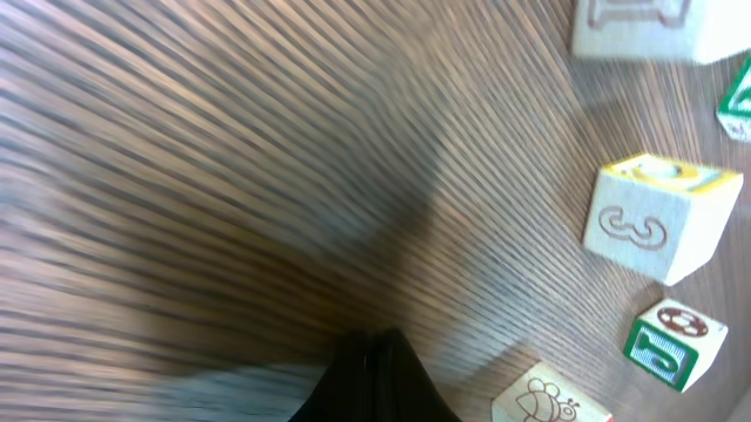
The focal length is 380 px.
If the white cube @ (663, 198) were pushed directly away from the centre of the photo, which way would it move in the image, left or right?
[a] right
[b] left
[a]
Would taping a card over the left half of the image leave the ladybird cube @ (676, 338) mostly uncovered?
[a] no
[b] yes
[b]
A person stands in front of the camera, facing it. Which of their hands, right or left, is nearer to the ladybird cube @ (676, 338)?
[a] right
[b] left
[b]
